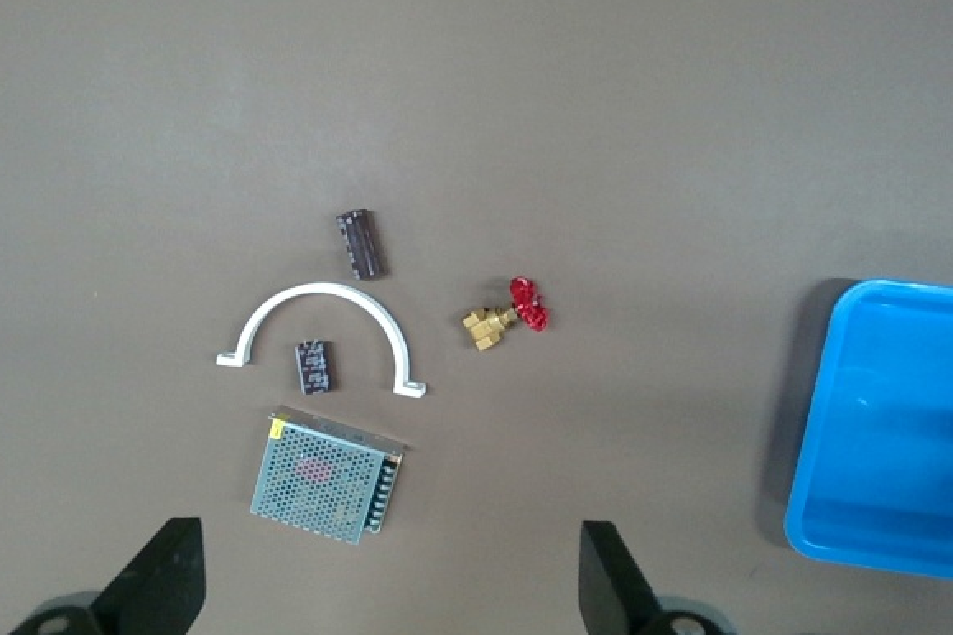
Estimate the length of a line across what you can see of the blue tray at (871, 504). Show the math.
Actual size ≈ 26.4 cm
Edge pixels: (869, 282), (869, 566)
Size in the image = 566 − 282 = 284 px
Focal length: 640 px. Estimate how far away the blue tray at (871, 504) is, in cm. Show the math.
Distance = focal length × actual size / size in the image = 640 × 26.4 / 284 = 59.5 cm
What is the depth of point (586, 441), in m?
0.61
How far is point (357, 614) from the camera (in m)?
0.66
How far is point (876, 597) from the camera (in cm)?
61.8
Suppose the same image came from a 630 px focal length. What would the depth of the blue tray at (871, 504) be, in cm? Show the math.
Distance = focal length × actual size / size in the image = 630 × 26.4 / 284 = 58.6 cm
